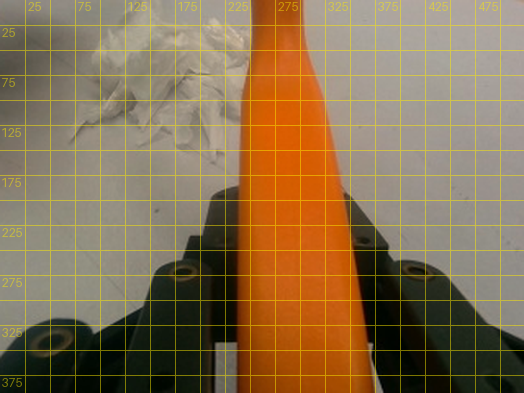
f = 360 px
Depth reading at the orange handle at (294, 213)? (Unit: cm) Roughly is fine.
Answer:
8
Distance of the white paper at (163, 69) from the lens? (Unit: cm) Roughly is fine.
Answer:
24
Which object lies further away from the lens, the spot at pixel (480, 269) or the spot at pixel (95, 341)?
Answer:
spot at pixel (480, 269)
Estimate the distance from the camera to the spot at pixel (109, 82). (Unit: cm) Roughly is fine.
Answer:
25
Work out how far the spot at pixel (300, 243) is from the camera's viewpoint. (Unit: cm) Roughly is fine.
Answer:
7
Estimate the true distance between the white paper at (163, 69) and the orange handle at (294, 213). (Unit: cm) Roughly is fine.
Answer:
20
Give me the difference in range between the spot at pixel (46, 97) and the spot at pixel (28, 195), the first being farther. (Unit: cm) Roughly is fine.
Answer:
6
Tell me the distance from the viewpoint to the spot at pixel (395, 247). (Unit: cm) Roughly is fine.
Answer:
19
